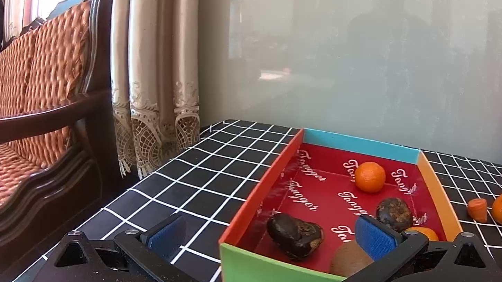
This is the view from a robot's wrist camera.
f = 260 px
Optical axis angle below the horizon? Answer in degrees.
21 deg
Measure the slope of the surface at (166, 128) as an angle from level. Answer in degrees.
85 deg
